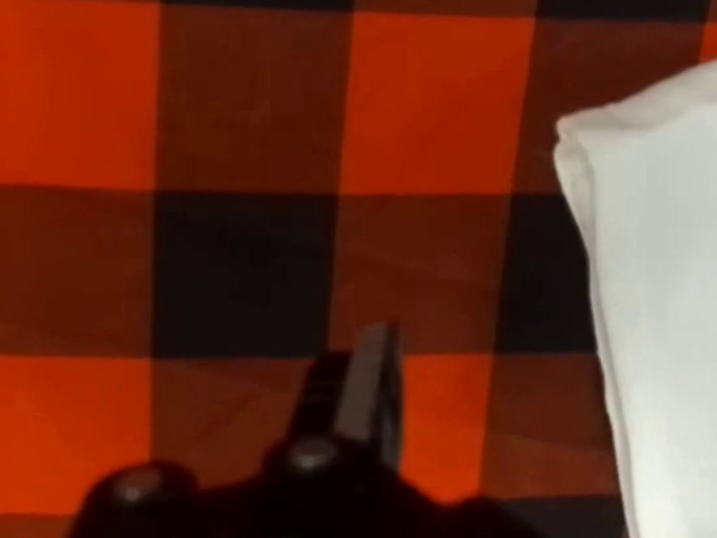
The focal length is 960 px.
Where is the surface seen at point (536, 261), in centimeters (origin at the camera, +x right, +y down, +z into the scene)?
(4.2, -0.2, 22.4)

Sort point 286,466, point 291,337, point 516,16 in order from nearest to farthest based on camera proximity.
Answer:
1. point 286,466
2. point 516,16
3. point 291,337

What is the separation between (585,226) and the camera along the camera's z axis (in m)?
0.217

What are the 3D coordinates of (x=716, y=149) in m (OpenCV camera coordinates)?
(0.082, -0.028, 0.212)

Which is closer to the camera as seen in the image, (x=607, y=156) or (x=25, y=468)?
(x=607, y=156)

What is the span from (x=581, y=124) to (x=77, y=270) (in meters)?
0.118

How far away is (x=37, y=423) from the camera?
0.768 ft

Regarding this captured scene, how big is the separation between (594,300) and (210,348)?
0.091 meters

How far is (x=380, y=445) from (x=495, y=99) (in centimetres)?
10.9

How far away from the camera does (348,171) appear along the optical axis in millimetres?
217

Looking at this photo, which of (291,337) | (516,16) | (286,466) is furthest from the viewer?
(291,337)

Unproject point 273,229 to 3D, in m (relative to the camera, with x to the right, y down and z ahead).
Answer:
(-0.019, -0.009, 0.221)

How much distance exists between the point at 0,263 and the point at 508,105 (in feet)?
0.385

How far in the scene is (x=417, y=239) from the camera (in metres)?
0.222

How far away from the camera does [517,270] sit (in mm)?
225

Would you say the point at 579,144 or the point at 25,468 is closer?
the point at 579,144

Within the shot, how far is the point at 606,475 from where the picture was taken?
9.54 inches

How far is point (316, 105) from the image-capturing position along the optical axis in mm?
212

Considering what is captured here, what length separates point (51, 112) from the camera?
213 millimetres

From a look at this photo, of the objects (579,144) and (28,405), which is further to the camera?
(28,405)

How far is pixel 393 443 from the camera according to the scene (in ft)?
0.440

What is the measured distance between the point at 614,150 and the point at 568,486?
3.49 inches

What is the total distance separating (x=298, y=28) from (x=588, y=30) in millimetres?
64
